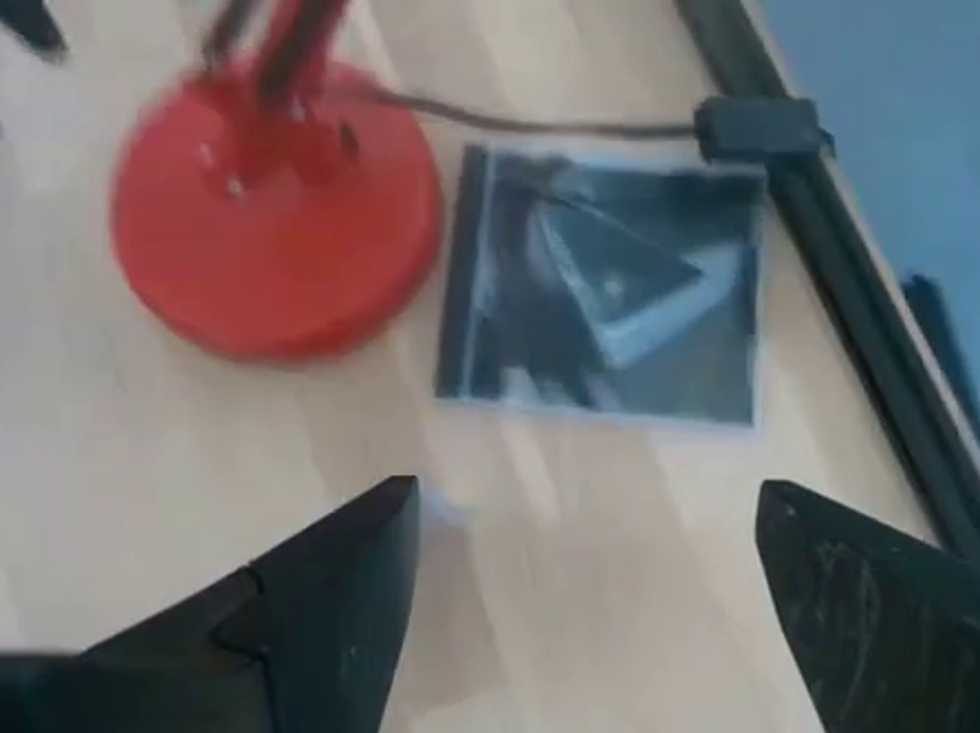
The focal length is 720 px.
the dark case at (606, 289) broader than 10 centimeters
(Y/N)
Y
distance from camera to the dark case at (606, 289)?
0.327 meters
